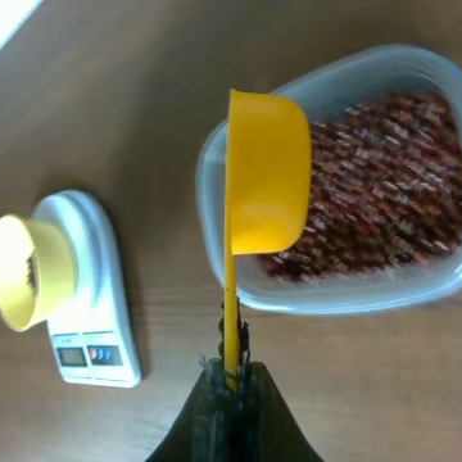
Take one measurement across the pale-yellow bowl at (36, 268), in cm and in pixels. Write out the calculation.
Physical span ≈ 10.7 cm
Edges: (21, 217), (41, 322)
Span in pixels = √((41 − 21)² + (322 − 217)²) = 107 px
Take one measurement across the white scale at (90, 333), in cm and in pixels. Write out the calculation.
Physical span ≈ 21.7 cm
Edges: (65, 192), (100, 383)
Span in pixels = √((100 − 65)² + (383 − 192)²) = 194 px
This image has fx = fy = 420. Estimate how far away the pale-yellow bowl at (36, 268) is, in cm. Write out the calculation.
Distance from the camera = focal length × physical span / span in pixels = 420 × 10.7 / 107 = 42.0 cm
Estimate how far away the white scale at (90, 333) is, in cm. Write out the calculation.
Distance from the camera = focal length × physical span / span in pixels = 420 × 21.7 / 194 = 47.0 cm
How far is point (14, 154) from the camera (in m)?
0.606
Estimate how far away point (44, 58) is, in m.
0.539
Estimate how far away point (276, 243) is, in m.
0.149
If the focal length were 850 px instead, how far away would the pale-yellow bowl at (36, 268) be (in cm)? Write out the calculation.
Distance from the camera = focal length × physical span / span in pixels = 850 × 10.7 / 107 = 85.0 cm
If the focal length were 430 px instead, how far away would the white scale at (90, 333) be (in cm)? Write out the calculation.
Distance from the camera = focal length × physical span / span in pixels = 430 × 21.7 / 194 = 48.1 cm
